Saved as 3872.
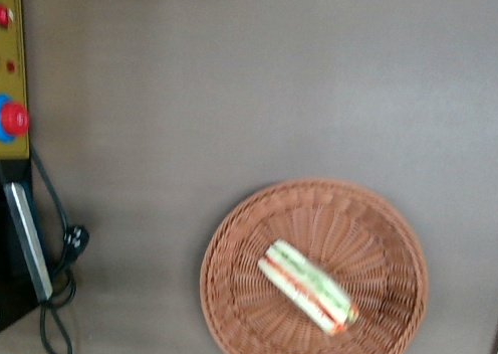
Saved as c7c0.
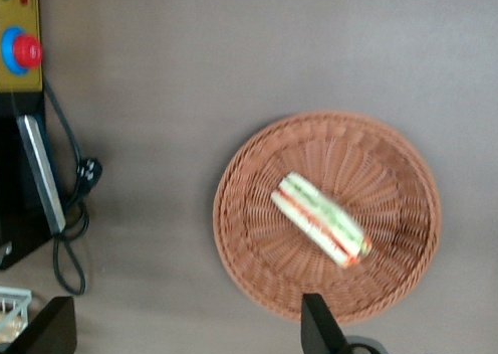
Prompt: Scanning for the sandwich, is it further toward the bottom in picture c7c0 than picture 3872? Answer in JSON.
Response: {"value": "no"}

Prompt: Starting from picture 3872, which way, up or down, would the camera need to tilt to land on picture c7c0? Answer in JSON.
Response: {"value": "down"}

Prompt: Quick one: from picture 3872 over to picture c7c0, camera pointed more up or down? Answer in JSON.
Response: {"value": "down"}

